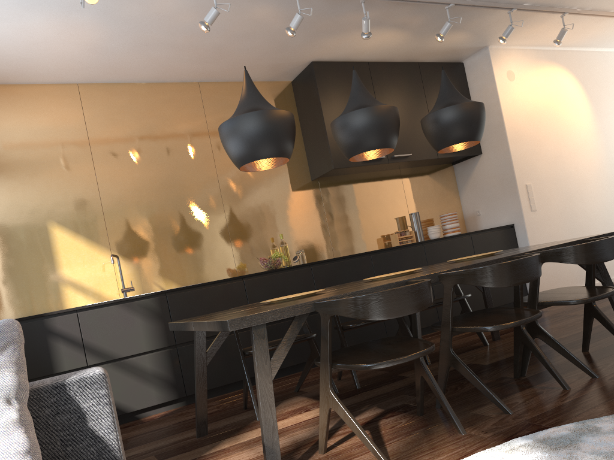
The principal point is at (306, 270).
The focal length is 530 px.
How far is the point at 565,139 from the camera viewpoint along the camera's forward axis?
237 inches

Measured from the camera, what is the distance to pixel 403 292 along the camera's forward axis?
82.3 inches

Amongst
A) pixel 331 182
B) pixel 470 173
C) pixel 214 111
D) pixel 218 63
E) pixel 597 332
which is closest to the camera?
pixel 597 332

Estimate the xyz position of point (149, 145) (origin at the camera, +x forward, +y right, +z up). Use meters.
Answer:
(4.76, -1.41, 1.12)

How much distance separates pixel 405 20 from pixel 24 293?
154 inches

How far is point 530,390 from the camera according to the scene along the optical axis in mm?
2647

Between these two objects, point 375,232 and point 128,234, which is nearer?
point 128,234

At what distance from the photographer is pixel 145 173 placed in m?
4.72

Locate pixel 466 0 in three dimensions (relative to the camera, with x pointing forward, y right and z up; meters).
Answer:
(4.45, 1.34, 2.27)

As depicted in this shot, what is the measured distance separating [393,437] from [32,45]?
3617mm

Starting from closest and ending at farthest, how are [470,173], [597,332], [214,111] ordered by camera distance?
[597,332]
[214,111]
[470,173]

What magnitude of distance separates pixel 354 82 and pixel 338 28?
1.66 meters

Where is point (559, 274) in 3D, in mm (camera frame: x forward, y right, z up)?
(5757, 2738, -52)

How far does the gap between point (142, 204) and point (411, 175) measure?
303 cm

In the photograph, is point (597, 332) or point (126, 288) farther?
point (126, 288)

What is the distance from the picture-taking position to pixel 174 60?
447cm

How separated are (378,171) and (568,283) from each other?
95.4 inches

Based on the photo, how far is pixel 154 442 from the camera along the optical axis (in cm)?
312

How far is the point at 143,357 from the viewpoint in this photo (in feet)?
12.8

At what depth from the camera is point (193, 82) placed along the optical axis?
16.4 ft

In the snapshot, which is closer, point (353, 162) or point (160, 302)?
point (160, 302)

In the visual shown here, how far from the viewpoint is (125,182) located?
15.2 ft

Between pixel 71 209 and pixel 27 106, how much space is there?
2.96 ft
